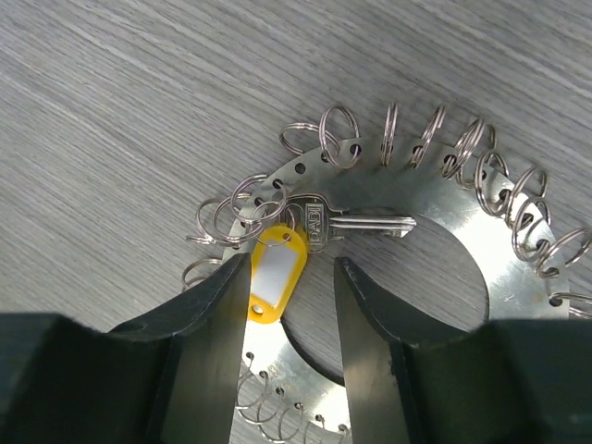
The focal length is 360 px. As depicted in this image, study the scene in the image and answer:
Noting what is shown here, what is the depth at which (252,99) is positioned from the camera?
141 mm

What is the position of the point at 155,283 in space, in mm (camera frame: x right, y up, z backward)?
(-69, -30, -177)

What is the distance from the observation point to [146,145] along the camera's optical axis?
6.21 inches

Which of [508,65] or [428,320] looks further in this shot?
[508,65]

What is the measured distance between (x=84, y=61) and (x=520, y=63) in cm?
16.9

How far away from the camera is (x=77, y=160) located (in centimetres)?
16.9

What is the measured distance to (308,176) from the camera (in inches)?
5.65

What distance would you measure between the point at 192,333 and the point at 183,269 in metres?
0.107

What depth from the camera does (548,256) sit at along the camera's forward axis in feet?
0.426

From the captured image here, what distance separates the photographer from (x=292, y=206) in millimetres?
148

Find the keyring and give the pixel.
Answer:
(444,232)

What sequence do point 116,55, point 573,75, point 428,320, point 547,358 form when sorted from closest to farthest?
point 547,358
point 428,320
point 573,75
point 116,55

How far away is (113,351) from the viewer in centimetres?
4.4

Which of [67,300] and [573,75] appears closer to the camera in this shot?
[573,75]

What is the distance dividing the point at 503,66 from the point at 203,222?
5.07 inches

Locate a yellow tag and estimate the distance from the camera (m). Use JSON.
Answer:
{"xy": [276, 281], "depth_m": 0.156}

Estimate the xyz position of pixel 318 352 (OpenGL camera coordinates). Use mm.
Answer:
(10, -60, -165)

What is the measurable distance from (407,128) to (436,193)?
0.026m

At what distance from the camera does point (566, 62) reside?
114 millimetres
